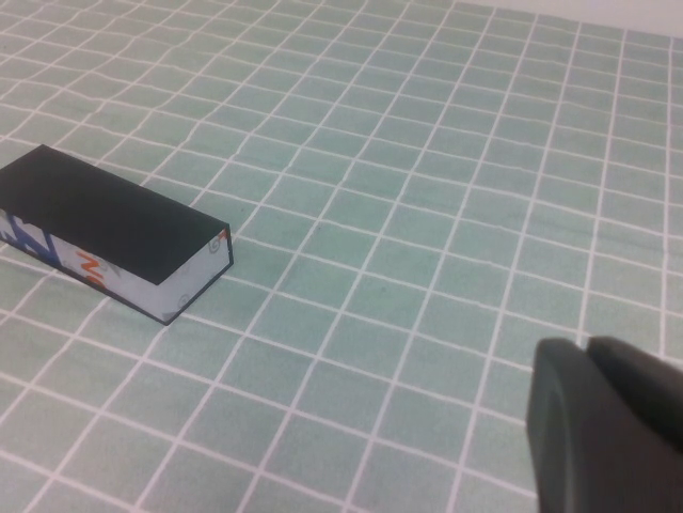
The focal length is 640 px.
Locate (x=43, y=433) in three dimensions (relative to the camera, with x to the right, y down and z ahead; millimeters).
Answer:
(-154, 90, 344)

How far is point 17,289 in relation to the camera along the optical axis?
418mm

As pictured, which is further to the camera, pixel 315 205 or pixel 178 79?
pixel 178 79

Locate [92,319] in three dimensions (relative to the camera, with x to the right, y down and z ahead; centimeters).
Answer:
(-14.9, 3.4, 40.2)

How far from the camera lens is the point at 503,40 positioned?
72.1 centimetres

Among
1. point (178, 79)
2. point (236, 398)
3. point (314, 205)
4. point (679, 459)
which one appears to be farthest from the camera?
point (178, 79)

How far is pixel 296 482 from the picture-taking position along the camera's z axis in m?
0.328

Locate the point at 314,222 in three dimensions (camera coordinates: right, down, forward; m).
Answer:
(-0.014, -0.031, 0.478)

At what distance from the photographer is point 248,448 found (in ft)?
1.119

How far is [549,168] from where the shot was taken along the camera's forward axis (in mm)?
542

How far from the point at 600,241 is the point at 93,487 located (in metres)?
0.374

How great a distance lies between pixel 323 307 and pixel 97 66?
0.389 meters

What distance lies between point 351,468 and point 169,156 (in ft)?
1.029

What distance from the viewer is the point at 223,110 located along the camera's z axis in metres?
0.589

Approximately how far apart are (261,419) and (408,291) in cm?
13.5

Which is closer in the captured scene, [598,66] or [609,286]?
[609,286]

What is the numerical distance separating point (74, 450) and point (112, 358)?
60 millimetres

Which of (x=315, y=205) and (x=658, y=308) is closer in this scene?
(x=658, y=308)

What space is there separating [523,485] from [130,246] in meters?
0.264

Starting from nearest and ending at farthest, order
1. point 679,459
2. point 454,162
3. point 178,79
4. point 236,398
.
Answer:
point 679,459 → point 236,398 → point 454,162 → point 178,79

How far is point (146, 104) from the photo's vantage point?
23.25 inches

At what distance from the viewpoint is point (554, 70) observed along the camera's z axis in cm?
67.4

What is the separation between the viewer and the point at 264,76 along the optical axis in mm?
639
